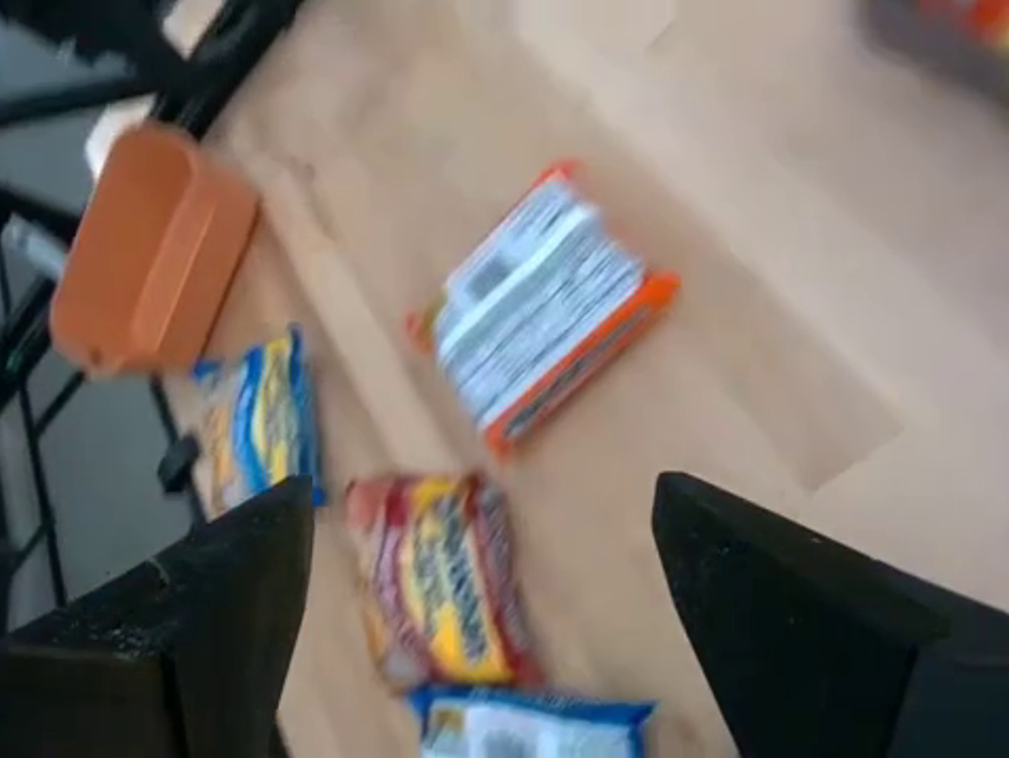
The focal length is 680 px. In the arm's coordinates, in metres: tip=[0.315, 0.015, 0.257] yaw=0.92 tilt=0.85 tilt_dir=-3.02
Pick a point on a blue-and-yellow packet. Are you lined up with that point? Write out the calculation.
Blue-and-yellow packet: pixel (256, 431)
Spot straight below the gripper: (793, 522)
Gap right in the picture ≈ -0.337 m
Gap up in the picture ≈ 0.066 m
Picture right, in the arm's axes = (cos(yaw), sin(yaw)) = (cos(0.92), sin(0.92)) = (0.606, 0.796)
Picture up, in the arm's axes = (-sin(yaw), cos(yaw)) = (-0.796, 0.606)
Move = gap right * picture right + gap up * picture up = -0.337 * (0.606, 0.796) + 0.066 * (-0.796, 0.606) = (-0.257, -0.228) m
New position = tip + move = (0.315, 0.015) + (-0.257, -0.228) = (0.058, -0.213) m
Length of the move = sqrt((-0.257)^2 + (-0.228)^2) = 0.344 m
Lined up (within 0.02 m)? 0.344 >= 0.02, so no
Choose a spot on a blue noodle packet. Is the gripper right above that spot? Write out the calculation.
Blue noodle packet: pixel (486, 725)
Spot straight below the gripper: (793, 522)
Gap right in the picture ≈ -0.145 m
Gap up in the picture ≈ -0.103 m
Picture right, in the arm's axes = (cos(yaw), sin(yaw)) = (cos(0.92), sin(0.92)) = (0.606, 0.796)
Picture up, in the arm's axes = (-sin(yaw), cos(yaw)) = (-0.796, 0.606)
Move = gap right * picture right + gap up * picture up = -0.145 * (0.606, 0.796) + (-0.103) * (-0.796, 0.606) = (-0.006, -0.178) m
New position = tip + move = (0.315, 0.015) + (-0.006, -0.178) = (0.309, -0.163) m
Length of the move = sqrt((-0.006)^2 + (-0.178)^2) = 0.178 m
Lined up (within 0.02 m)? 0.178 >= 0.02, so no
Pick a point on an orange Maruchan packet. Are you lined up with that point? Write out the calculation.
Orange Maruchan packet: pixel (556, 294)
Spot straight below the gripper: (793, 522)
Gap right in the picture ≈ -0.098 m
Gap up in the picture ≈ 0.122 m
Picture right, in the arm's axes = (cos(yaw), sin(yaw)) = (cos(0.92), sin(0.92)) = (0.606, 0.796)
Picture up, in the arm's axes = (-sin(yaw), cos(yaw)) = (-0.796, 0.606)
Move = gap right * picture right + gap up * picture up = -0.098 * (0.606, 0.796) + 0.122 * (-0.796, 0.606) = (-0.157, -0.004) m
New position = tip + move = (0.315, 0.015) + (-0.157, -0.004) = (0.158, 0.011) m
Length of the move = sqrt((-0.157)^2 + (-0.004)^2) = 0.157 m
Lined up (within 0.02 m)? 0.157 >= 0.02, so no
